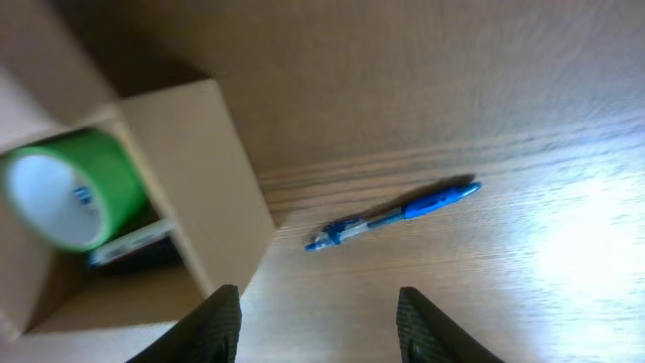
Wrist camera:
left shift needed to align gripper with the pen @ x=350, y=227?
no

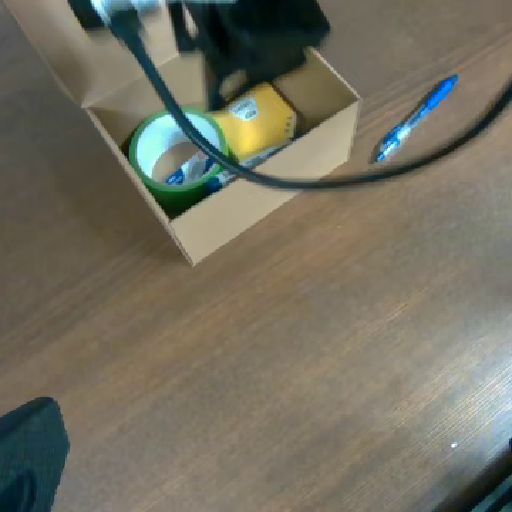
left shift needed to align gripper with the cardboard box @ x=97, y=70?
yes

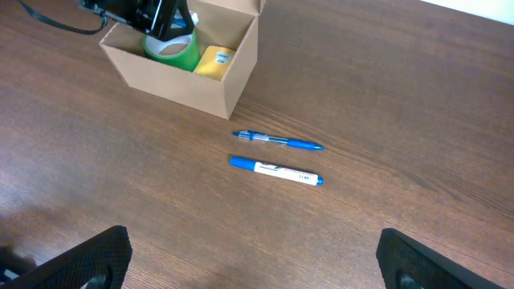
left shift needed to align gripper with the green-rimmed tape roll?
yes

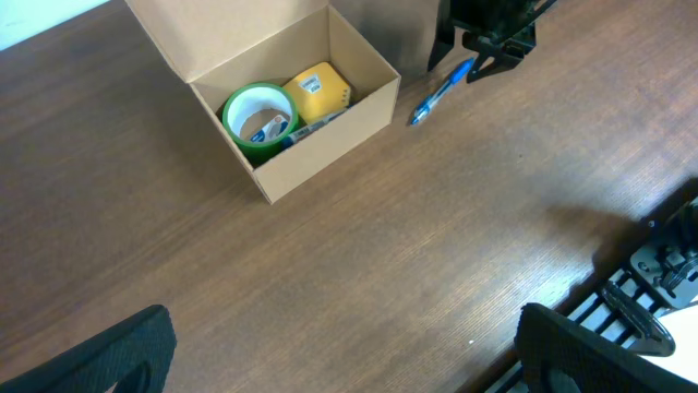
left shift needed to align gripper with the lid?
yes

